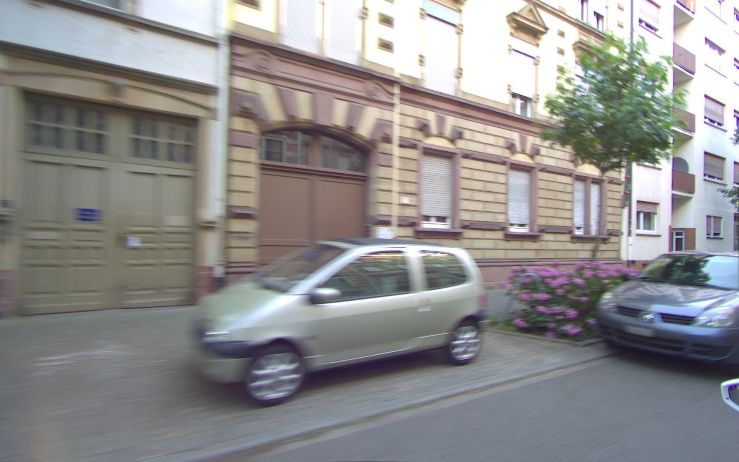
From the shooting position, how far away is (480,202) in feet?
35.9

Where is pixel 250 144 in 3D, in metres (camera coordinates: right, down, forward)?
(-2.40, -1.69, 7.44)

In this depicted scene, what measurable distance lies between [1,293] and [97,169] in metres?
2.25

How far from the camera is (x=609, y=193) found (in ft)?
47.7

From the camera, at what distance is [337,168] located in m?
10.8

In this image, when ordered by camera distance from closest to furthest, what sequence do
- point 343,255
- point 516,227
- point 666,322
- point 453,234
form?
point 343,255 < point 666,322 < point 453,234 < point 516,227

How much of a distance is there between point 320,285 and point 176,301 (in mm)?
4638

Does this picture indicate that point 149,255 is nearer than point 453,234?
Yes

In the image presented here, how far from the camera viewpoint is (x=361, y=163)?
9.47 metres

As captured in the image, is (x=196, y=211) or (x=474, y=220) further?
(x=474, y=220)

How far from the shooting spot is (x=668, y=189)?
17.2m

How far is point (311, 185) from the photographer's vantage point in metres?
8.44

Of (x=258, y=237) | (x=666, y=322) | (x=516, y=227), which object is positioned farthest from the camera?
(x=516, y=227)

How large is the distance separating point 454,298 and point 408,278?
669 mm

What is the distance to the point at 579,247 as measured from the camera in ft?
44.4

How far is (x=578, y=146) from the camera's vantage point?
23.3 feet

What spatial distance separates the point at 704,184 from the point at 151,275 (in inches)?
959

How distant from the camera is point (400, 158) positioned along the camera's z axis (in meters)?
9.47

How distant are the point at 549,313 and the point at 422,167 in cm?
492

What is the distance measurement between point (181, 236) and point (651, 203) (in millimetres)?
18161

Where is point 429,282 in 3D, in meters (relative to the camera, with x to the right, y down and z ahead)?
(0.74, 0.60, 4.91)

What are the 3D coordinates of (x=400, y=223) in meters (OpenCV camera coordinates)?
(0.71, -0.24, 9.51)

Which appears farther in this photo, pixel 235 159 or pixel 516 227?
pixel 516 227
